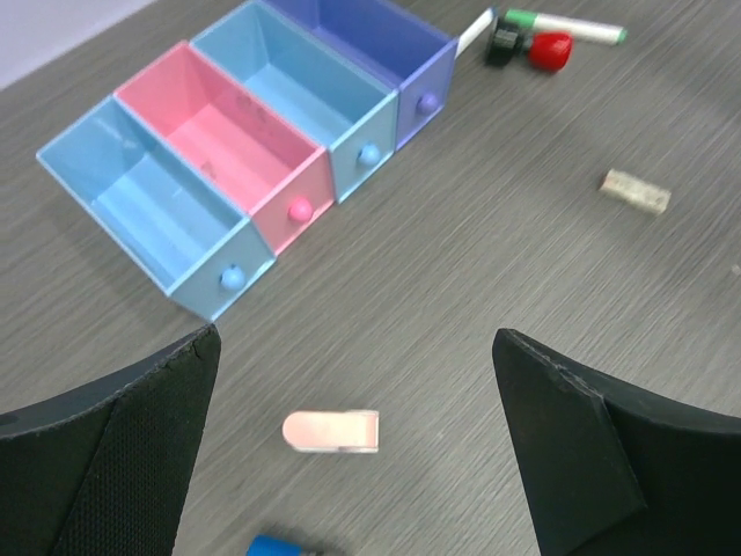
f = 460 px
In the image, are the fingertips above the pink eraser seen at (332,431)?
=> Yes.
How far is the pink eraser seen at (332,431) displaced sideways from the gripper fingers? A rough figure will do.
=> Left 22mm.
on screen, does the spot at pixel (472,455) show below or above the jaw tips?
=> Below.
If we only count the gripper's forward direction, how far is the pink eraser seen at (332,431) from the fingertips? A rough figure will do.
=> Roughly 34mm.
